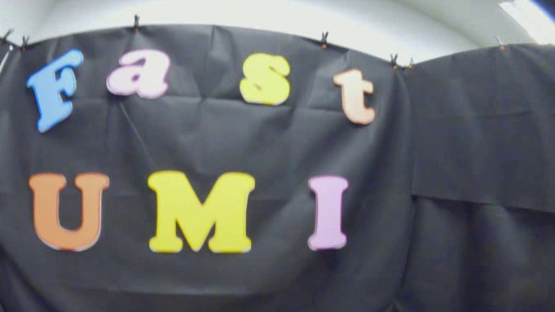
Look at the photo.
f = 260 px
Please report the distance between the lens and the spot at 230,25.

Around 37.3 inches.

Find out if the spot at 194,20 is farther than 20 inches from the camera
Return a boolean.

True

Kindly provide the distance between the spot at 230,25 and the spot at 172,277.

It comes to 44.0 inches.

